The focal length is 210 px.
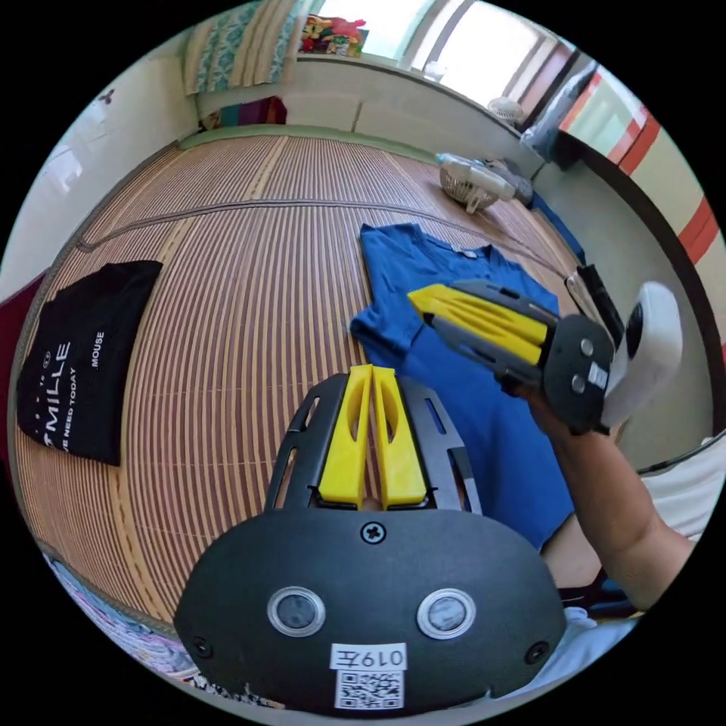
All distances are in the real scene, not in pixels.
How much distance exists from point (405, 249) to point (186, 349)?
17.92 inches

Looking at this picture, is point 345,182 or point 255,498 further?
point 345,182

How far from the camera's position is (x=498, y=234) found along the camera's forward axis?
0.716m

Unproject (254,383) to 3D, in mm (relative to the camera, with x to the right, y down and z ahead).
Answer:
(-146, 18, 257)

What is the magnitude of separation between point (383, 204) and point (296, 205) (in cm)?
25.3

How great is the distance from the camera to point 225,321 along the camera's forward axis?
0.900ft

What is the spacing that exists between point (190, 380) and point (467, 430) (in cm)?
41.9

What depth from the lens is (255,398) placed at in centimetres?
25.1

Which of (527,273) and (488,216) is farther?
(488,216)

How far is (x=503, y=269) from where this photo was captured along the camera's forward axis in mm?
542

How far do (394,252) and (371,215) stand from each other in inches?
6.95

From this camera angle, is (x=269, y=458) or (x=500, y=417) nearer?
(x=269, y=458)

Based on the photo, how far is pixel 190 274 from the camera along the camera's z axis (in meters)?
0.287

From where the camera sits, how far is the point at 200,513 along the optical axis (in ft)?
0.576

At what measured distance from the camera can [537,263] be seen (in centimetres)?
72.8

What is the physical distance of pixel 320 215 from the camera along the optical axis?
0.423 metres

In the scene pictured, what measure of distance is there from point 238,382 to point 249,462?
104mm

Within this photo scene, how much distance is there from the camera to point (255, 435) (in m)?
0.234

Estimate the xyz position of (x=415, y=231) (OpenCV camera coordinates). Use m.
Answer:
(0.121, -0.333, 0.446)

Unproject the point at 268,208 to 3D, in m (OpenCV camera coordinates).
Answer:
(-0.237, -0.391, 0.398)

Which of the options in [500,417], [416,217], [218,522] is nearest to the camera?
[218,522]

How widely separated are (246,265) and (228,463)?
323mm

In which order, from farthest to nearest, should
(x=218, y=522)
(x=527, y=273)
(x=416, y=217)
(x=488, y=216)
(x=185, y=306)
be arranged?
(x=488, y=216), (x=527, y=273), (x=416, y=217), (x=185, y=306), (x=218, y=522)
